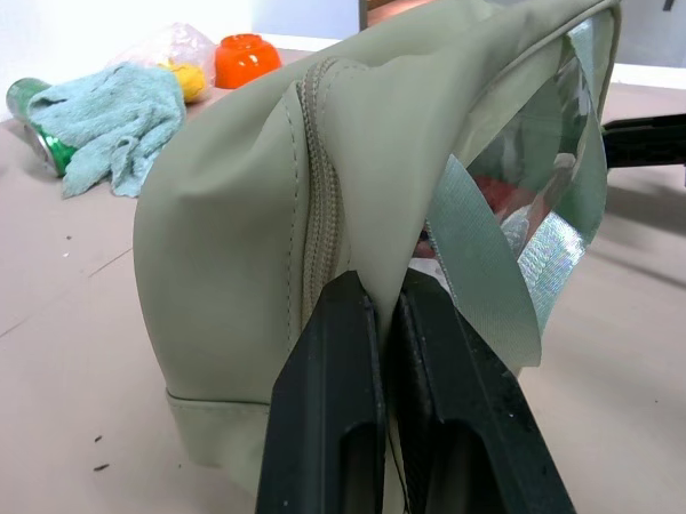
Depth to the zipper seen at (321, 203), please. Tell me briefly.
Its depth is about 102 millimetres.
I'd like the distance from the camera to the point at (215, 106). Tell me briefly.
Its depth is about 115 millimetres.
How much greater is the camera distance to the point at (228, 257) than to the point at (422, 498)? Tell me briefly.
41 millimetres, approximately.
